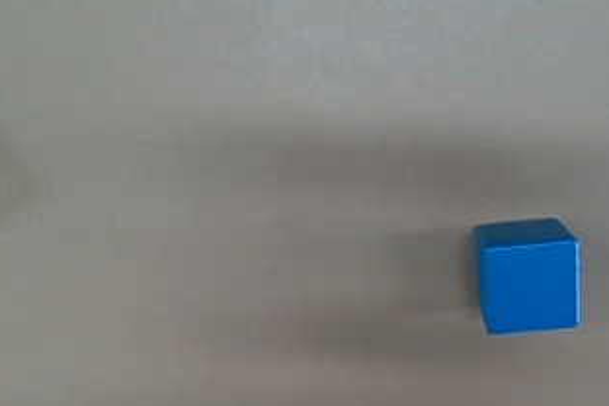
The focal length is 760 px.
[INFO] the blue block at (526, 258) width, estimated: 2.0 in
[INFO] range to the blue block at (526, 258): 15.4 in
